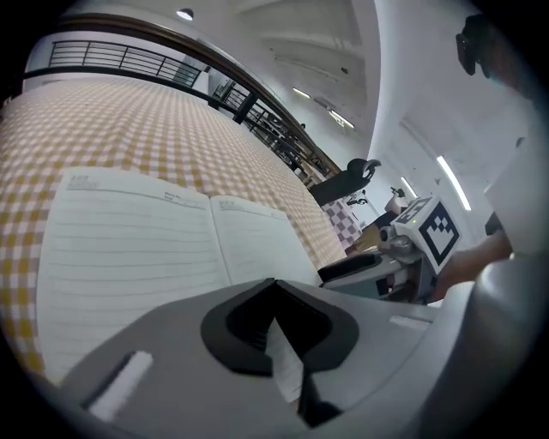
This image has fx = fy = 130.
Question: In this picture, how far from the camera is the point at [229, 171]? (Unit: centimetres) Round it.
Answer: 22 centimetres

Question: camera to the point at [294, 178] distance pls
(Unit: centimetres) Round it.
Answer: 50 centimetres

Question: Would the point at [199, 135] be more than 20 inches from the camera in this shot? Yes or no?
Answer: no

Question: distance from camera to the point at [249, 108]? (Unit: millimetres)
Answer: 710 millimetres

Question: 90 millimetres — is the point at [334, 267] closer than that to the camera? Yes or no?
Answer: no

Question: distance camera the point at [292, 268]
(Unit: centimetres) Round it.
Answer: 17 centimetres

